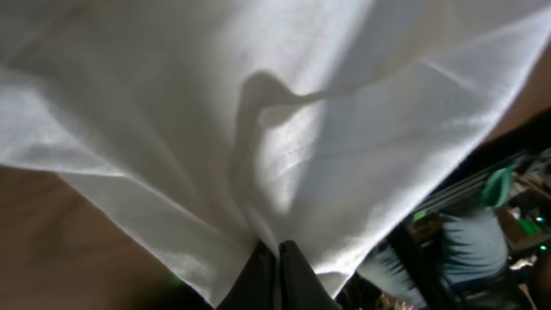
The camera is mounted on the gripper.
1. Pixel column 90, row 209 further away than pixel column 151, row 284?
no
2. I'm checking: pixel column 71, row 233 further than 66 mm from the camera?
yes
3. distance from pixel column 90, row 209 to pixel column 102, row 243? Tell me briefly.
The distance is about 40 mm.
